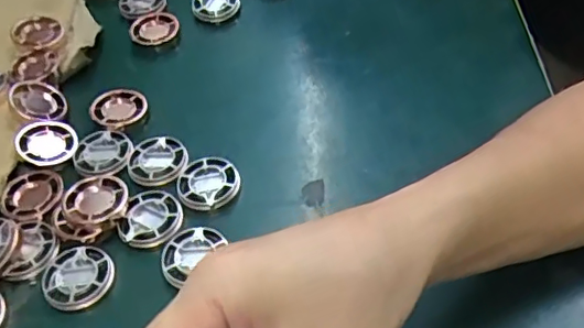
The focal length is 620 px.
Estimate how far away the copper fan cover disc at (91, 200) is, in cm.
38.4
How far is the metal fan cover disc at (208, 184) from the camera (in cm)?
39.8
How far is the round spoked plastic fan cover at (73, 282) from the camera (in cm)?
36.2
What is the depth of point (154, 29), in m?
0.50
